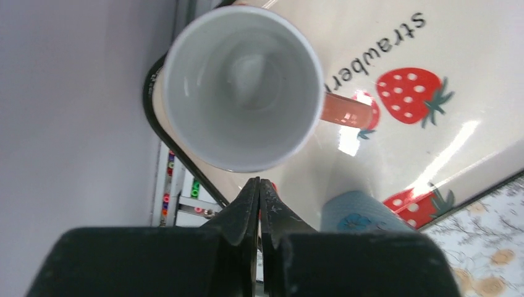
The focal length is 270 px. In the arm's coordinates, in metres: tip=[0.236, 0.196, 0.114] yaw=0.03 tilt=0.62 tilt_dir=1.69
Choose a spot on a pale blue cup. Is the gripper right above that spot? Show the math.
Pale blue cup: pixel (358, 213)
Going straight down, the gripper lands at: (267, 144)
Gap right in the picture ≈ 0.072 m
Gap up in the picture ≈ -0.040 m
Picture right, in the arm's axes = (cos(yaw), sin(yaw)) = (cos(0.03), sin(0.03)) = (1.000, 0.030)
Picture up, in the arm's axes = (-sin(yaw), cos(yaw)) = (-0.030, 1.000)
Move = gap right × picture right + gap up × picture up = 0.072 × (1.000, 0.030) + (-0.040) × (-0.030, 1.000) = (0.073, -0.038) m
New position = tip + move = (0.236, 0.196) + (0.073, -0.038) = (0.309, 0.158) m
Distance to move = √(0.073² + (-0.038)²) = 0.082 m
Lined up (within 0.02 m)? 0.082 ≥ 0.02, so no
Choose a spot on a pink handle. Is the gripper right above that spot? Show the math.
Pink handle: pixel (347, 111)
Going straight down, the gripper lands at: (267, 144)
Gap right in the picture ≈ 0.070 m
Gap up in the picture ≈ 0.031 m
Picture right, in the arm's axes = (cos(yaw), sin(yaw)) = (cos(0.03), sin(0.03)) = (1.000, 0.030)
Picture up, in the arm's axes = (-sin(yaw), cos(yaw)) = (-0.030, 1.000)
Move = gap right × picture right + gap up × picture up = 0.070 × (1.000, 0.030) + 0.031 × (-0.030, 1.000) = (0.069, 0.033) m
New position = tip + move = (0.236, 0.196) + (0.069, 0.033) = (0.305, 0.229) m
Distance to move = √(0.069² + 0.033²) = 0.076 m
Lined up (within 0.02 m)? 0.076 ≥ 0.02, so no
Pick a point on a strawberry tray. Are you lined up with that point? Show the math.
Strawberry tray: pixel (401, 43)
Going straight down, the gripper lands at: (267, 144)
Gap right in the picture ≈ 0.110 m
Gap up in the picture ≈ 0.087 m
Picture right, in the arm's axes = (cos(yaw), sin(yaw)) = (cos(0.03), sin(0.03)) = (1.000, 0.030)
Picture up, in the arm's axes = (-sin(yaw), cos(yaw)) = (-0.030, 1.000)
Move = gap right × picture right + gap up × picture up = 0.110 × (1.000, 0.030) + 0.087 × (-0.030, 1.000) = (0.107, 0.090) m
New position = tip + move = (0.236, 0.196) + (0.107, 0.090) = (0.343, 0.286) m
Distance to move = √(0.107² + 0.090²) = 0.140 m
Lined up (within 0.02 m)? 0.140 ≥ 0.02, so no
